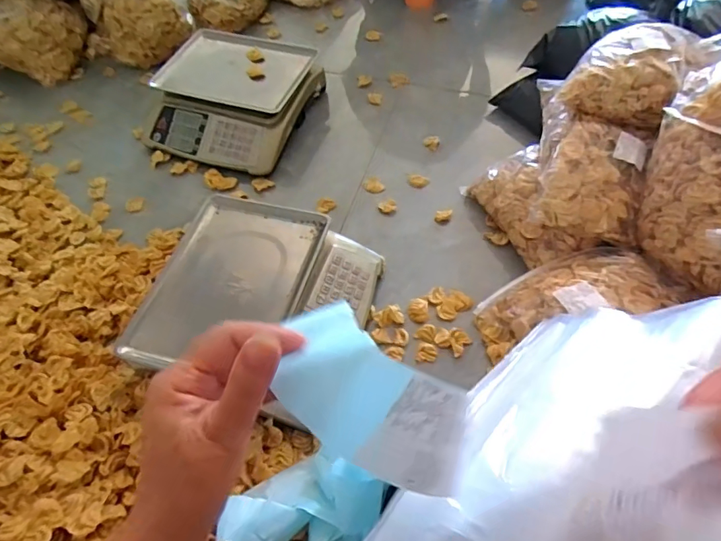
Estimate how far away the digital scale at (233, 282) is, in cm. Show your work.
Opposite edges: (126, 326), (383, 274)
True size ~ 45.0 cm
Size in pixels = sqrt((383 - 126)**2 + (326 - 274)**2) = 262 px
Focal length ~ 480 px
Distance = focal length * true size / size in pixels = 480 * 45.0 / 262 = 82.4 cm
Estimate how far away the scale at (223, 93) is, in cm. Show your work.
Opposite edges: (149, 79), (305, 109)
True size ~ 37.7 cm
Size in pixels = sqrt((305 - 149)**2 + (109 - 79)**2) = 159 px
Distance = focal length * true size / size in pixels = 480 * 37.7 / 159 = 113.8 cm
